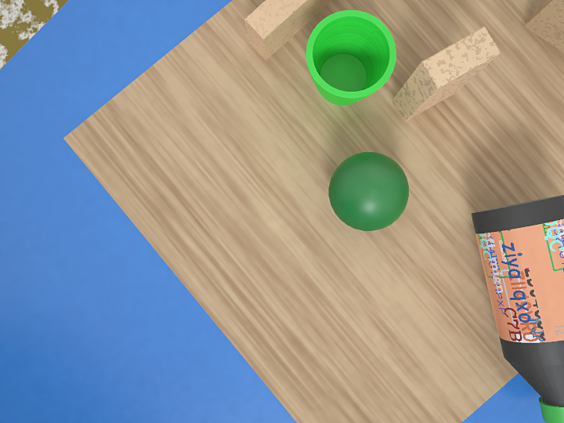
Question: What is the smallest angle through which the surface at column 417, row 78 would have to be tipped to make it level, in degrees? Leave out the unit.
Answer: 90

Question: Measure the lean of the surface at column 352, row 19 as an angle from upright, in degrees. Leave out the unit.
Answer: 10

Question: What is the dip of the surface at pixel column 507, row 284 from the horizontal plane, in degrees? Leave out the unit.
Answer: 57

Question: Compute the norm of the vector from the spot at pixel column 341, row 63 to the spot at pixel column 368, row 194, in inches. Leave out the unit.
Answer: 5

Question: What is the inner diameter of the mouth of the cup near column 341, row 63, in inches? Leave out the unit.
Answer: 2

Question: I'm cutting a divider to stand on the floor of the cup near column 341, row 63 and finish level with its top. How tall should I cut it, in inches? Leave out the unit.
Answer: 2

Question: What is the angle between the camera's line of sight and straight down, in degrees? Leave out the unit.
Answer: 4

